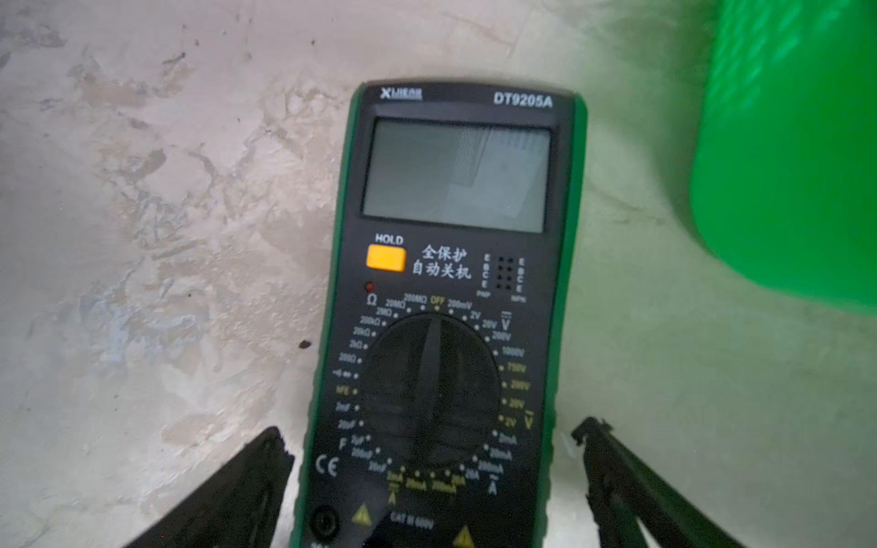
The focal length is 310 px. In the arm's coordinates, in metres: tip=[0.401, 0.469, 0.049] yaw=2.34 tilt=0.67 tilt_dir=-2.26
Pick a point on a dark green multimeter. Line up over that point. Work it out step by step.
Dark green multimeter: at (451, 285)
Spot straight below the gripper: (435, 445)
Offset right in the picture ≈ 0.006 m
Offset up in the picture ≈ 0.047 m
Picture right, in the arm's axes = (cos(yaw), sin(yaw)) = (cos(2.34), sin(2.34)) = (-0.696, 0.718)
Picture up, in the arm's axes = (-sin(yaw), cos(yaw)) = (-0.718, -0.696)
Move = offset right × picture right + offset up × picture up = 0.006 × (-0.696, 0.718) + 0.047 × (-0.718, -0.696) = (-0.038, -0.028) m
Target = tip + move = (0.401, 0.469) + (-0.038, -0.028) = (0.363, 0.441) m
Distance to move = √((-0.038)² + (-0.028)²) = 0.047 m
Lined up before the move (within 0.02 m)? 0.047 ≥ 0.02, so no
